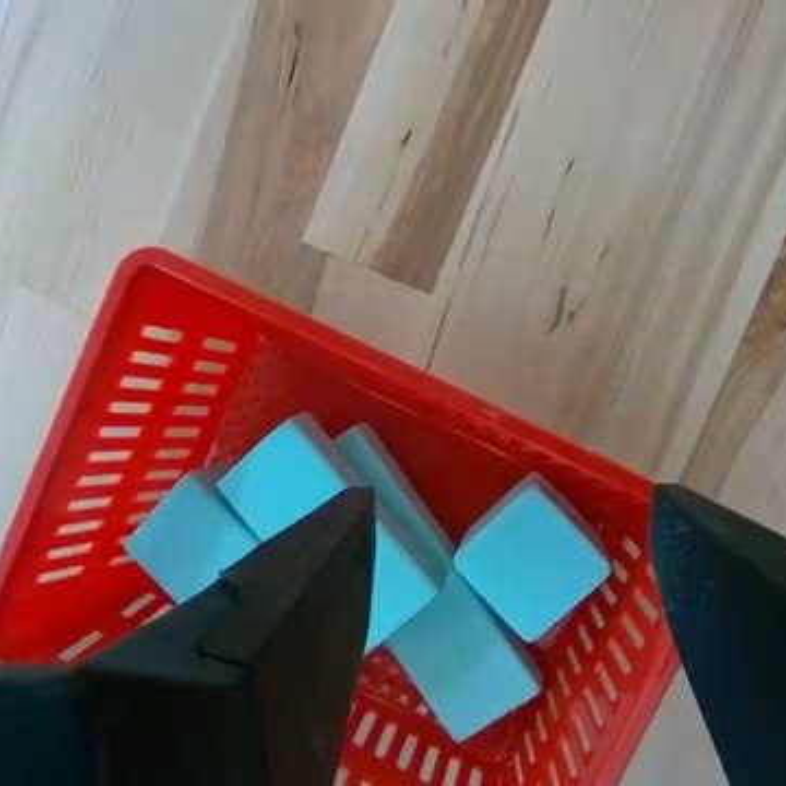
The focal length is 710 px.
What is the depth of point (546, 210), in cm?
20.7
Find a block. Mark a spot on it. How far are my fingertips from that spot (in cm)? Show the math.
Where the fingertips would meet: pixel (523, 523), depth ≈ 11.0 cm
Block: pixel (531, 557), depth ≈ 17.8 cm
Forward = object depth − fingertip depth = 17.8 − 11.0 = 6.8 cm
Right of the fingertips ≈ 0.8 cm
Down from the fingertips ≈ 2.1 cm
Straight-line distance = √(forward² + right² + down²) = √(6.8² + 0.8² + 2.1²) = 7.2 cm
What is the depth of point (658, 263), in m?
0.203
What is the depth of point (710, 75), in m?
0.200
